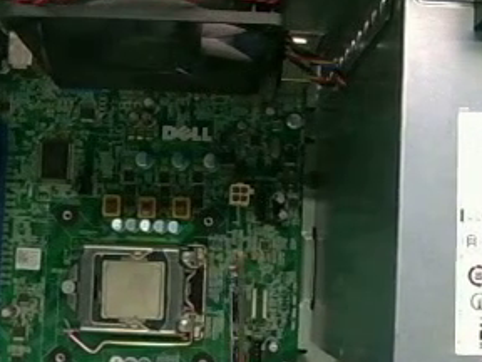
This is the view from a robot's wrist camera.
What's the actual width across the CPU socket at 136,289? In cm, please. 5 cm
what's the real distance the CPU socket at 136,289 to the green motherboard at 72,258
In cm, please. 4 cm
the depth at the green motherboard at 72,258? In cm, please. 35 cm
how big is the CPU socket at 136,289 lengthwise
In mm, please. 65 mm
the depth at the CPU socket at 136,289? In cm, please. 34 cm
